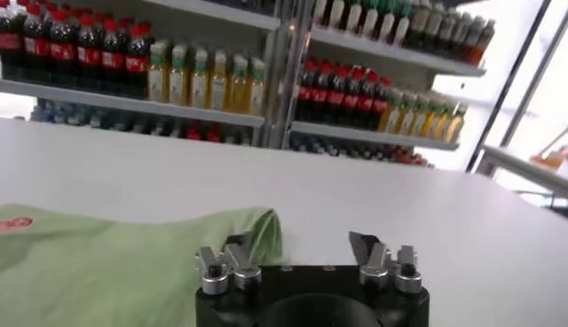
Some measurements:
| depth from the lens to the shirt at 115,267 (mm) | 265 |
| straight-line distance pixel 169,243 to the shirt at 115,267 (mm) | 54 |
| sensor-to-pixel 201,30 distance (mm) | 1278 |
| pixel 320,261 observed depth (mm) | 340 |
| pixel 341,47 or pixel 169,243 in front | pixel 169,243 |
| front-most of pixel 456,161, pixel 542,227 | pixel 542,227 |
